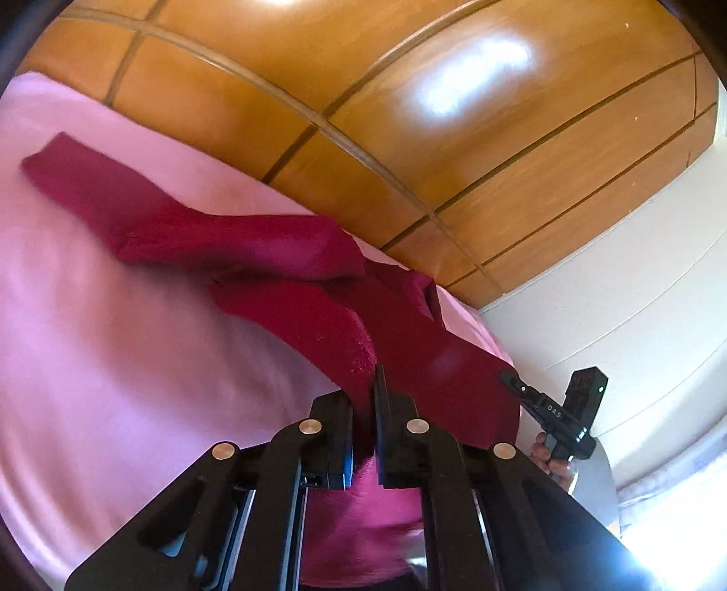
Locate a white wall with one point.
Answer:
(614,272)

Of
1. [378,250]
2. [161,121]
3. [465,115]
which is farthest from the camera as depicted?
[378,250]

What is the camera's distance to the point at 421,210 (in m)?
0.669

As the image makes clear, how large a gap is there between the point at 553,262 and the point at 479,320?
0.394 metres

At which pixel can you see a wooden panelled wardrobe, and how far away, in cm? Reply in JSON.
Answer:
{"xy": [409, 113], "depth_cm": 45.1}

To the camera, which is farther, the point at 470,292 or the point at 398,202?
the point at 470,292

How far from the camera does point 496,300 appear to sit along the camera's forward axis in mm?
1123

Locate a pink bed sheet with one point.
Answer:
(114, 341)

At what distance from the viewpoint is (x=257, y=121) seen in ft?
1.338

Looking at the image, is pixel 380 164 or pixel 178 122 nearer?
pixel 178 122

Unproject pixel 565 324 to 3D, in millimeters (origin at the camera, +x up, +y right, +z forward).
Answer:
(-89, 779, 878)

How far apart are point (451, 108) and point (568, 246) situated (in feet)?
2.417

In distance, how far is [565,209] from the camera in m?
0.682

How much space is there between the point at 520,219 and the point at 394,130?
483 mm

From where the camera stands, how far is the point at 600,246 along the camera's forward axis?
779 millimetres

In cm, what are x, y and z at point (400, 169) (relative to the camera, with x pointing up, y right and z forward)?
(29.0, 7.9, 56.4)

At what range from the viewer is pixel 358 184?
1.926 feet

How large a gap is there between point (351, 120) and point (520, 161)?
416mm

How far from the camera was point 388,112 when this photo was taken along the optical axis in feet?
1.460

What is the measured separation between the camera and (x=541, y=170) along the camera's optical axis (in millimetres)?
561

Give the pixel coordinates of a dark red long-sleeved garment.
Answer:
(255, 245)
